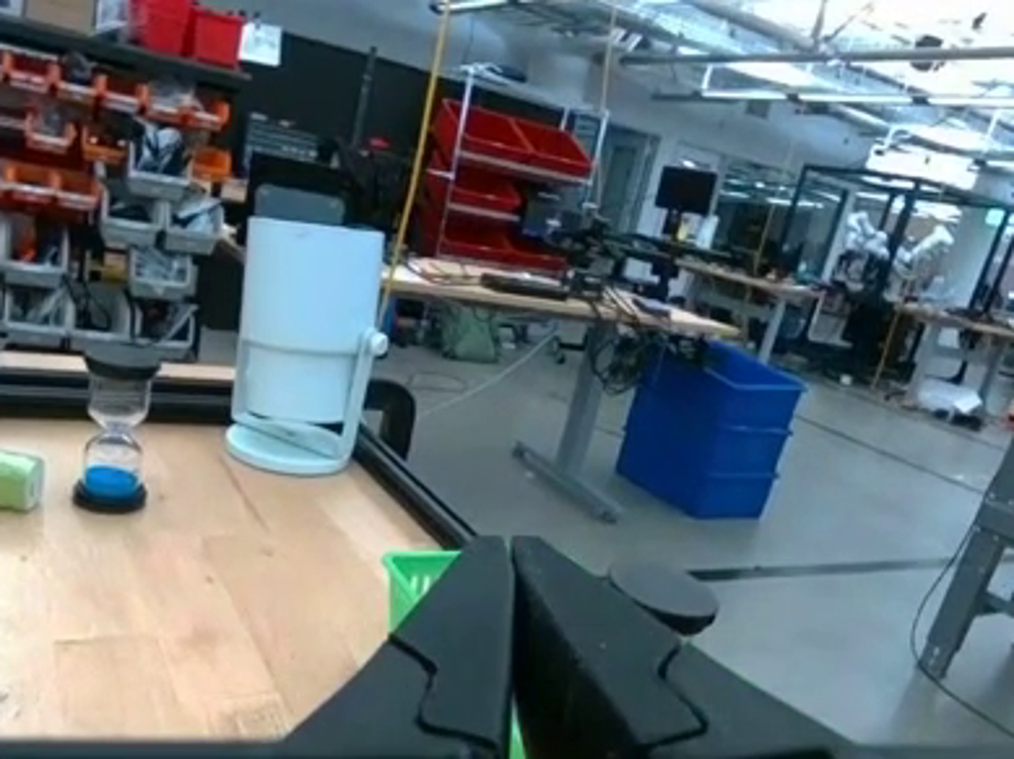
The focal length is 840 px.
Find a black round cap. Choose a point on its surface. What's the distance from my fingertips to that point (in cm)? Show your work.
Where the fingertips would meet: at (506, 568), depth ≈ 10.9 cm
Black round cap: at (120, 360), depth ≈ 51.9 cm
Ahead = object depth − fingertip depth = 51.9 − 10.9 = 41.0 cm
Right of the fingertips ≈ -19.9 cm
Down from the fingertips ≈ -5.9 cm
Distance = √(ahead² + right² + down²) = √(41.0² + (-19.9)² + (-5.9)²) = 46.0 cm
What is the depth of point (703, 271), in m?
4.690
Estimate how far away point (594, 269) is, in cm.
339.9
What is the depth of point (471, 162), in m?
3.927
